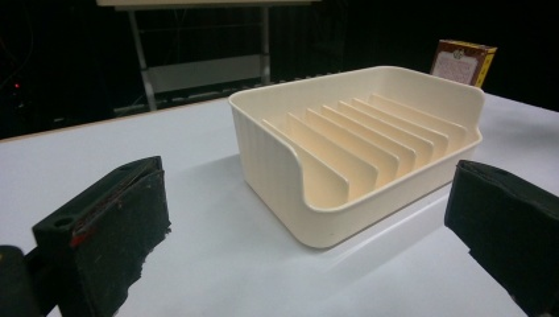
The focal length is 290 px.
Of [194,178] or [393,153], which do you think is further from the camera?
[194,178]

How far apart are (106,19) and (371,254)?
159.0 centimetres

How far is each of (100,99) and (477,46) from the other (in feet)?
5.100

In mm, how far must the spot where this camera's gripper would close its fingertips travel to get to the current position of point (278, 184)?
111

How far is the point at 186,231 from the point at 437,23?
2.782 ft

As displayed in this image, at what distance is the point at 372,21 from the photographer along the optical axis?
1051 millimetres

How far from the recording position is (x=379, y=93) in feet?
1.200

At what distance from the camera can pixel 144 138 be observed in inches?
15.21

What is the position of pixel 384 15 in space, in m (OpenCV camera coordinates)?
(0.367, -0.493, 0.981)

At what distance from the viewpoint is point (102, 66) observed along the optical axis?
1.413m

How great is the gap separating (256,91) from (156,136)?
0.623ft

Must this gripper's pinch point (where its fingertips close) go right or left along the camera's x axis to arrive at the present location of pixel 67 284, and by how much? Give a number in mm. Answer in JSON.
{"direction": "left", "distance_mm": 52}

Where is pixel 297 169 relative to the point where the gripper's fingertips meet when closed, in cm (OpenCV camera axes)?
(0.2, 0.1, 7.5)

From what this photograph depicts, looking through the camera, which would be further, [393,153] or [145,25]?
[145,25]

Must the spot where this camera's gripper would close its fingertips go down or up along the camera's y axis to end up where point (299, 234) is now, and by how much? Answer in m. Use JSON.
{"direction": "down", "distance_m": 0.053}

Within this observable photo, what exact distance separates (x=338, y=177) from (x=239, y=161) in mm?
156

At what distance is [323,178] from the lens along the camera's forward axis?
226mm

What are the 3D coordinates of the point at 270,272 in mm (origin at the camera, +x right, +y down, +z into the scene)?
(-5, 85, 211)

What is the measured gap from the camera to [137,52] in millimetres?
1455

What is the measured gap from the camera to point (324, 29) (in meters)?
1.947

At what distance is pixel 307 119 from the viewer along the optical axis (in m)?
0.315

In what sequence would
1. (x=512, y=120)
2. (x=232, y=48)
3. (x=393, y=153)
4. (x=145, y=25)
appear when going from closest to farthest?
(x=393, y=153) < (x=512, y=120) < (x=145, y=25) < (x=232, y=48)

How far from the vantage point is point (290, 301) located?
0.192 metres

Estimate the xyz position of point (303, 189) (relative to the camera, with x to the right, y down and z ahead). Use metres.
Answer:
(0.017, 0.021, 0.194)

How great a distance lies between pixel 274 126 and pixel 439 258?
0.188 metres

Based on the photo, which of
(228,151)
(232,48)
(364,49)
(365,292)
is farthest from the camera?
(232,48)

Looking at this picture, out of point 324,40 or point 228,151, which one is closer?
point 228,151
